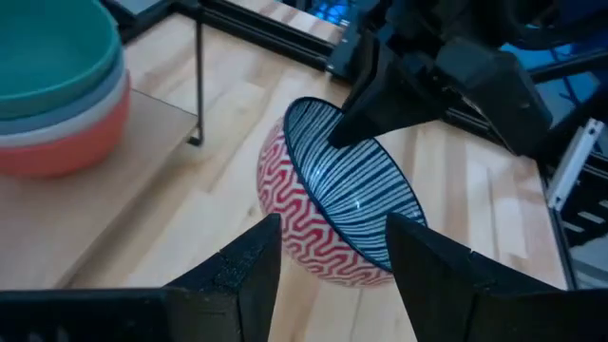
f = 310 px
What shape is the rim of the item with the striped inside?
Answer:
Its rim is round, looking like an oval from this angle.
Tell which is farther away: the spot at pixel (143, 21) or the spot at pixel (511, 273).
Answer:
The spot at pixel (143, 21).
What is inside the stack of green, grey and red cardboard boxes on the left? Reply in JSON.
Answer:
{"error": "The stacked things on the left are bowls, not cardboard boxes."}
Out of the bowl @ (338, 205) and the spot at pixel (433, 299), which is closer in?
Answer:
The spot at pixel (433, 299).
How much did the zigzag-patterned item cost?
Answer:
I can't tell its price from a photo.
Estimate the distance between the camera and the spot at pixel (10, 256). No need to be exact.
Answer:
242 millimetres.
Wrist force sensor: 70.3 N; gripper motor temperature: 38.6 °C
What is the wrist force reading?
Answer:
70.3 N
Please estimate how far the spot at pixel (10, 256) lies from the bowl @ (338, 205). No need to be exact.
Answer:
262 millimetres.
